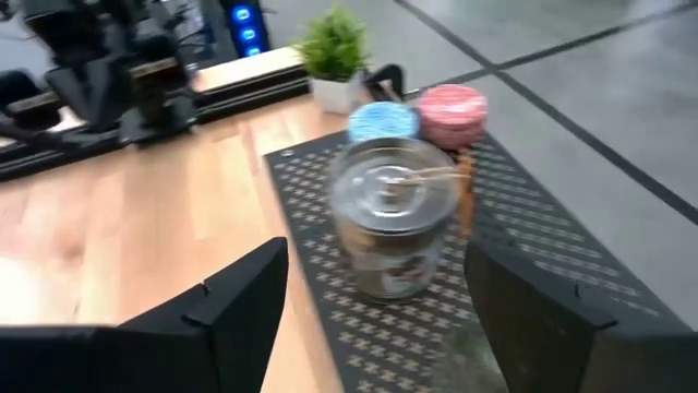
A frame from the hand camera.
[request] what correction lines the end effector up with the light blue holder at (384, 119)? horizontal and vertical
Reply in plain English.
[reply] 2.2 cm to the right and 0.9 cm up, then it's aligned.
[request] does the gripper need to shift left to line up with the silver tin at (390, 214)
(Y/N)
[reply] N
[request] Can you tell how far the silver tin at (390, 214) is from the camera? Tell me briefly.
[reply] Depth: 19.2 cm.
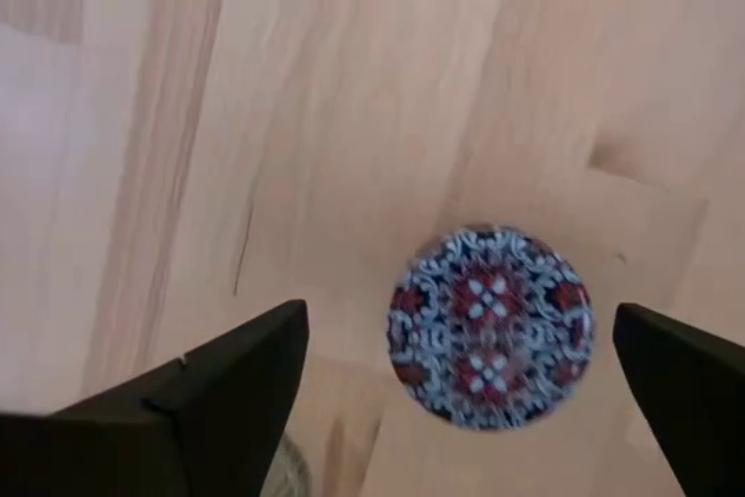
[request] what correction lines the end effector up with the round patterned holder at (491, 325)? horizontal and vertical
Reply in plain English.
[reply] 0.8 cm to the right and 0.9 cm down, then it's aligned.
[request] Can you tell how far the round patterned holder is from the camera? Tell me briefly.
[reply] Depth: 12.6 cm.
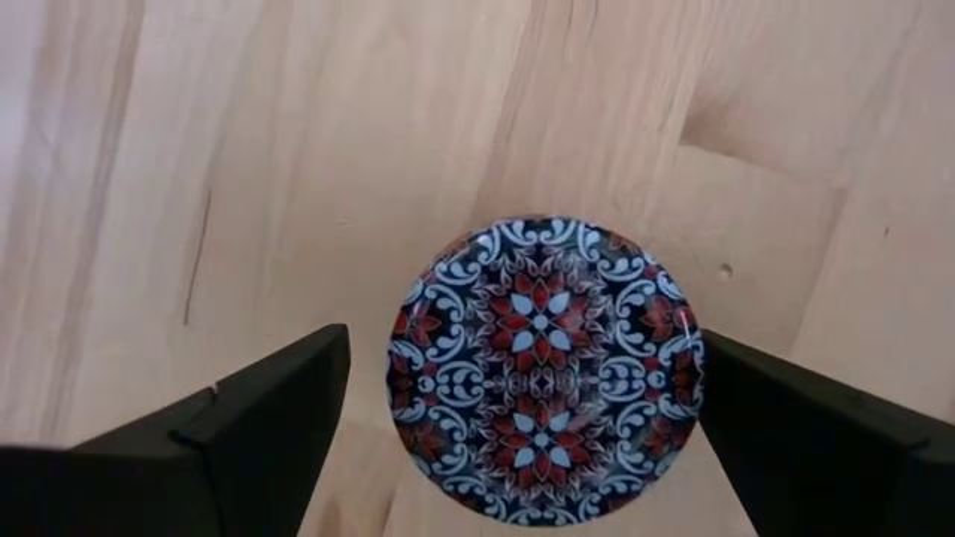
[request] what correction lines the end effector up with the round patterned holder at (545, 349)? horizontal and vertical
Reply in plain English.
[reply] 0.2 cm to the right and 1.0 cm up, then it's aligned.
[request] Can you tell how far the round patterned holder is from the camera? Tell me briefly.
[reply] Depth: 8.9 cm.
